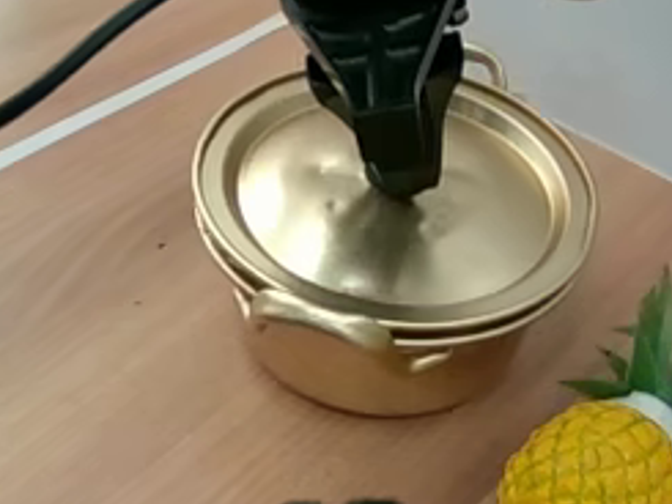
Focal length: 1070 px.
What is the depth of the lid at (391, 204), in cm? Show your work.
True size ≈ 16.5 cm
Endpoints: (198, 198), (592, 211)
Size in the image = √((592 − 198)² + (211 − 198)²) = 394 px
Depth = focal length × true size ÷ size in the image = 1070 × 16.5 ÷ 394 = 44.8 cm
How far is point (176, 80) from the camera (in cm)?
62.0
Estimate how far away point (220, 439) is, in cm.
43.4
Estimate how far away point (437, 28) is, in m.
0.359
